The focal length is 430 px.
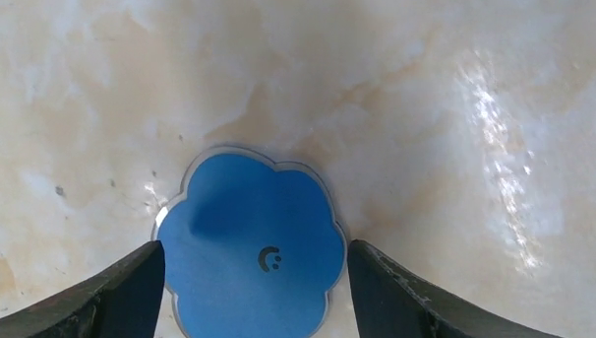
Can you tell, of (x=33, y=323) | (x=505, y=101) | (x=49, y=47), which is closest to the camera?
(x=33, y=323)

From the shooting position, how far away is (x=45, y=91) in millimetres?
160

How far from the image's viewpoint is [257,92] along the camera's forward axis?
14.6 cm

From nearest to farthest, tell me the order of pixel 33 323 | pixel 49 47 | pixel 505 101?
pixel 33 323 → pixel 505 101 → pixel 49 47

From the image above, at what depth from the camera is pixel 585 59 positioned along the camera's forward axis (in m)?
0.127

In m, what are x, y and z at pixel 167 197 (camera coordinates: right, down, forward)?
(-0.050, 0.011, 0.160)

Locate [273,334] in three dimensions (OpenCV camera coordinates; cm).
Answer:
(-1.0, 6.5, 16.4)

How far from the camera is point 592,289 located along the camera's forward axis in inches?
5.50

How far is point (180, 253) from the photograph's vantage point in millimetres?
163

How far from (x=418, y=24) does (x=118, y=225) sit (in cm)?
13.2

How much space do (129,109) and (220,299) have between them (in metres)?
0.081

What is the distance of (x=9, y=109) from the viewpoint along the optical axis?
16.5cm

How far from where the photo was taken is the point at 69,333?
0.235ft

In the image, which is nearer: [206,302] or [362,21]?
[362,21]

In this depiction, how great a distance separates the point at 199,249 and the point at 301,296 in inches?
1.69

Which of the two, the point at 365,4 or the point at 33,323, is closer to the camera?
the point at 33,323

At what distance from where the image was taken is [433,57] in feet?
0.439

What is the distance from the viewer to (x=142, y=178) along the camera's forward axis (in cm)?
16.0

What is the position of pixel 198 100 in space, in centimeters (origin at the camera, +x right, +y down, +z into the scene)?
(-3.6, -2.4, 15.0)

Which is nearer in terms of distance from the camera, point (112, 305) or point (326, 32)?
point (112, 305)

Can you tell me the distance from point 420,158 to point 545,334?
0.241ft

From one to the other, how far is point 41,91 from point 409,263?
15.3 centimetres

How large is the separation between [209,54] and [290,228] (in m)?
0.067
